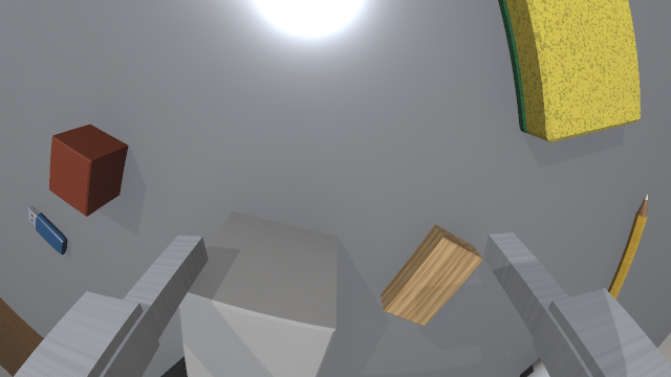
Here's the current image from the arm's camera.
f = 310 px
In the wrist view, the vertical jog that puts the tool tip in line with the sponge at (x=572, y=65) is 6.9 centimeters up.
The gap from the gripper tips to the block at (x=430, y=276) is around 6.6 centimeters.
To be in line with the block at (x=261, y=302), the fingertips should slide 2.8 centimeters left.
